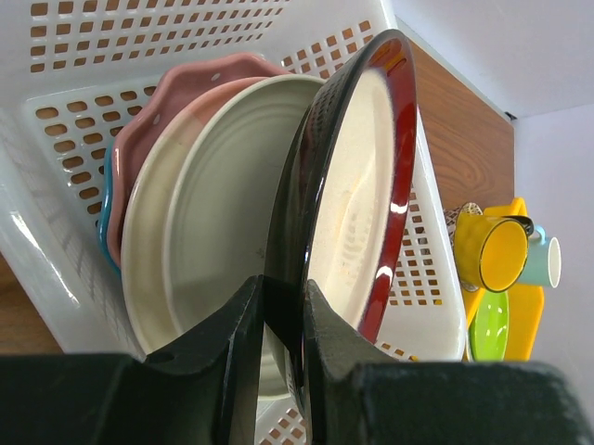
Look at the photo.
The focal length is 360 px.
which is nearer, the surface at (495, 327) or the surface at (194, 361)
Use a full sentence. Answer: In this photo, of the surface at (495, 327) and the surface at (194, 361), the one closer to the camera is the surface at (194, 361).
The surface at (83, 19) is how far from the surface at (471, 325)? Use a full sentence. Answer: The surface at (471, 325) and the surface at (83, 19) sit about 53.6 cm from each other.
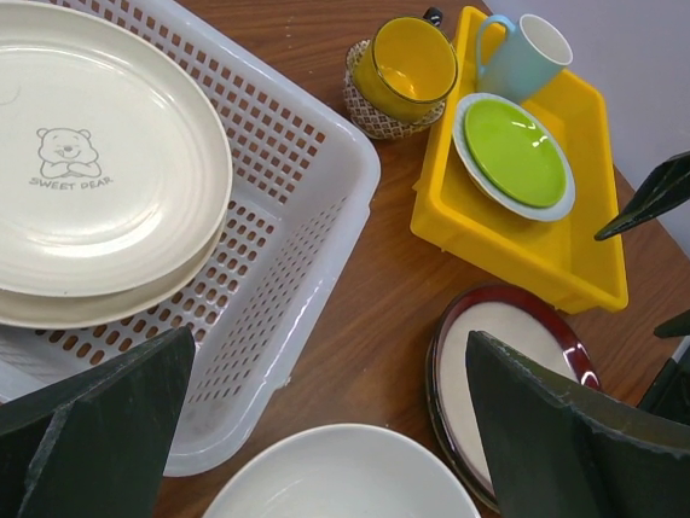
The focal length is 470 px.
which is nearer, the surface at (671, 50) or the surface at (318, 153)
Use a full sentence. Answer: In this photo, of the surface at (671, 50) and the surface at (318, 153), the one closer to the camera is the surface at (318, 153).
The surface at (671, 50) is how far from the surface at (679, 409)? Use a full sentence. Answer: The surface at (679, 409) and the surface at (671, 50) sit about 51.2 cm from each other.
